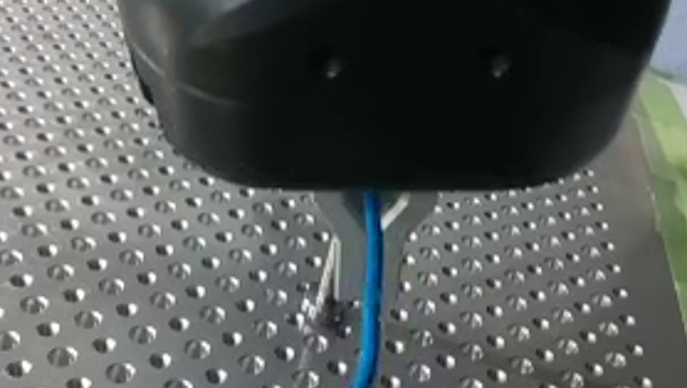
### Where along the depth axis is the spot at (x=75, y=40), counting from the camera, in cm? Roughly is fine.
46 centimeters

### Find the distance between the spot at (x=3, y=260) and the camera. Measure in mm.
282 millimeters

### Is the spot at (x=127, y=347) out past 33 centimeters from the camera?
No

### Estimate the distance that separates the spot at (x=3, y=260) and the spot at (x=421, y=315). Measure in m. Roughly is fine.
0.17 meters

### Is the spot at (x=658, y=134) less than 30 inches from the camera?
Yes

